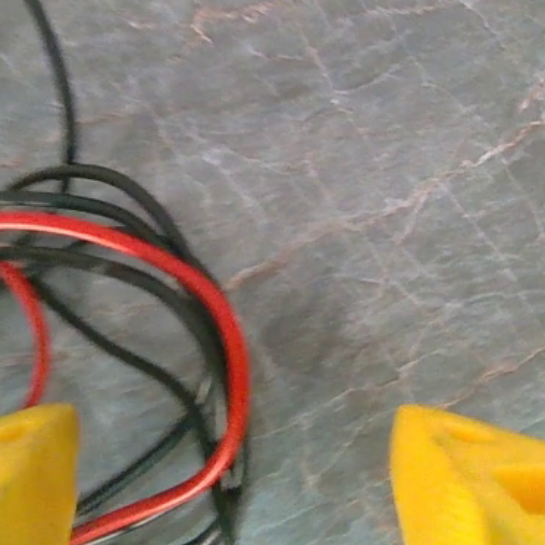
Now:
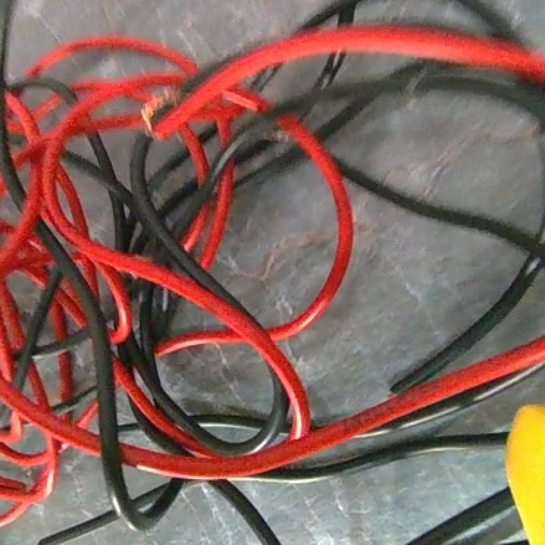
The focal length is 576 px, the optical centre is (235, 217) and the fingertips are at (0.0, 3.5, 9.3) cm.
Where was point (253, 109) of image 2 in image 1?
out of view
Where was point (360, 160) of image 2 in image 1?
[72, 295]
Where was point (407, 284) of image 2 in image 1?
[97, 411]
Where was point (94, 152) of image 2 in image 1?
out of view
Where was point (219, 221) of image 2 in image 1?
out of view
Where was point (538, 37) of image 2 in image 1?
[220, 219]
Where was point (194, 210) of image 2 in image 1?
out of view
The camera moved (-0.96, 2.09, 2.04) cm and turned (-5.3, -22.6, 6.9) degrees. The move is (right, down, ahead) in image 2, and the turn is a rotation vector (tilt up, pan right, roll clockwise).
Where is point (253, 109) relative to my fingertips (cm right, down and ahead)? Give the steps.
Same point in image 1: out of view, so can't triangulate
Depth ≈ 13.3 cm
Right of the camera = (x − centre x) × depth ÷ focal length = (253 − 235) × 13.3 ÷ 576 = 0.4 cm
Down from the camera = (y − centre y) × depth ÷ focal length = (109 − 217) × 13.3 ÷ 576 = -2.5 cm
Offset = (right, down, depth) − fingertips = (0.4, -2.5, 13.3) − (0.0, 3.5, 9.3) = (0.4, -6.0, 4.0) cm
Between the fingers? no
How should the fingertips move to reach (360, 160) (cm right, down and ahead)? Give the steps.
Same point in image 1: (72, 295)
Lens distortion: small
Without the rotation = (72, 295) rotated by (5.3, 22.6, -6.9) degrees = (311, 244)
Shift in y = 244 − 160 = 84 px
Pixels from centre = 244 − 217 = 27 px
Depth = (focal length × move down − pixels from centre × move ahead) ÷ shift = (576 × 2.09 − 27 × 2.04) ÷ 84 = (1203.84 − 55.08) ÷ 84 = 1148.76 ÷ 84 = 13.7 cm
Right of the camera = (x − centre x) × depth ÷ focal length = (360 − 235) × 13.7 ÷ 576 = 3.0 cm
Down from the camera = (y − centre y) × depth ÷ focal length = (160 − 217) × 13.7 ÷ 576 = -1.4 cm
Offset = (right, down, depth) − fingertips = (3.0, -1.4, 13.7) − (0.0, 3.5, 9.3) = (3.0, -4.9, 4.4) cm
Between the fingers? no
